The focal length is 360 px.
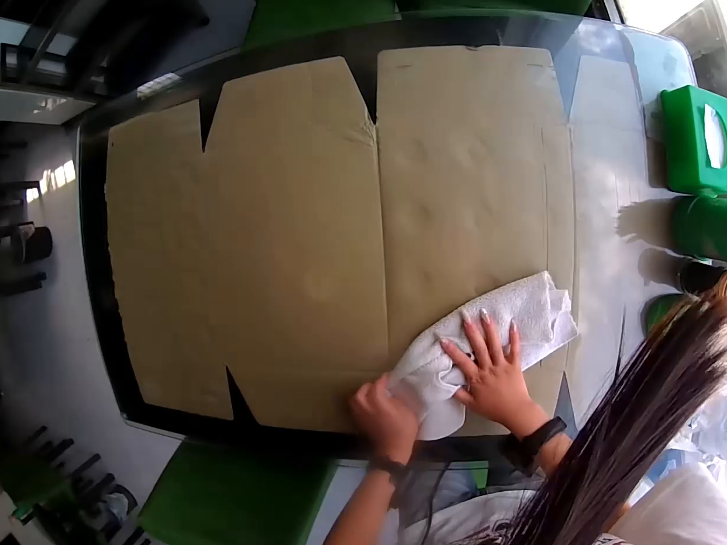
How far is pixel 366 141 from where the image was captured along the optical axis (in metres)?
0.47

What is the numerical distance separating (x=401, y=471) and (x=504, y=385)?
0.20m

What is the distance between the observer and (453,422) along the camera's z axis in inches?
19.19

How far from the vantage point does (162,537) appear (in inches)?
20.87

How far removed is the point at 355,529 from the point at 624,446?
1.096 feet

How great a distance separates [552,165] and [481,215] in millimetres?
124

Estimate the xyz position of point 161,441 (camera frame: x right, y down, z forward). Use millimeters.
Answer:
(-1155, 933, 1636)

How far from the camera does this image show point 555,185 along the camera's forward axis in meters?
0.43

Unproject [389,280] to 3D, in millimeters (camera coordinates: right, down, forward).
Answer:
(36, 11, 500)

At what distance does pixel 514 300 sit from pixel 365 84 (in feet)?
1.17

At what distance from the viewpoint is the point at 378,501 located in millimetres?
394

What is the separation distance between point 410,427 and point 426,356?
0.377ft

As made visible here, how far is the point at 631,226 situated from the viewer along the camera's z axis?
53.9cm

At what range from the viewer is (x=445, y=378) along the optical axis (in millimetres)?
454

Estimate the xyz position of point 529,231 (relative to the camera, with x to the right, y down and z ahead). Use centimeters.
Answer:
(22.1, -5.6, 44.3)

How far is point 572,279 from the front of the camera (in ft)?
1.46

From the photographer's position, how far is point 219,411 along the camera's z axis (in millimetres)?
585
